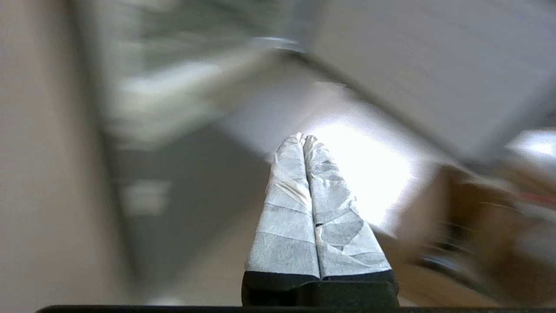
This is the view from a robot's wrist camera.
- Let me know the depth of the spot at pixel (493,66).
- 62.9 centimetres.
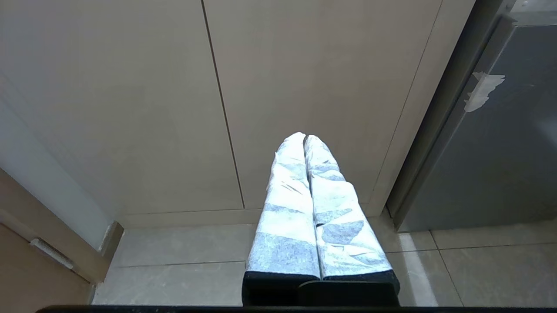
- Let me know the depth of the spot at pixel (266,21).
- 58.0 centimetres.
